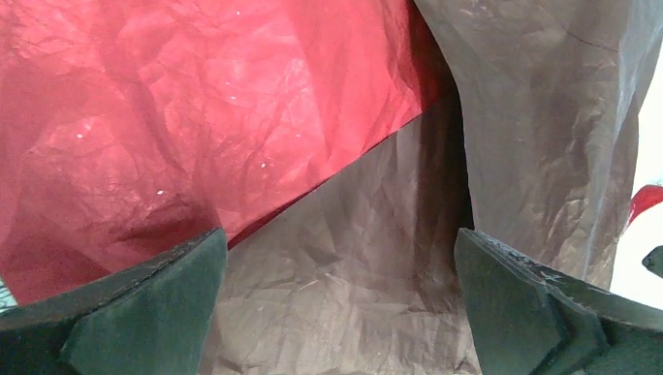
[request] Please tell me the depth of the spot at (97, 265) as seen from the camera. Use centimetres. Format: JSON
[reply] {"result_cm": 13.0}
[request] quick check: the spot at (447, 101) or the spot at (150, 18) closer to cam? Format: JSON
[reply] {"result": "spot at (150, 18)"}
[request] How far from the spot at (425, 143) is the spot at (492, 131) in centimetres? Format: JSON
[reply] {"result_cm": 3.9}
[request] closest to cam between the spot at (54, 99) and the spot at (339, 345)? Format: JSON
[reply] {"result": "spot at (54, 99)"}
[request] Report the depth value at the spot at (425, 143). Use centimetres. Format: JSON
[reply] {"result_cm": 21.0}
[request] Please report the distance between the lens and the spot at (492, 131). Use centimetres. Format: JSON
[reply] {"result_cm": 21.7}
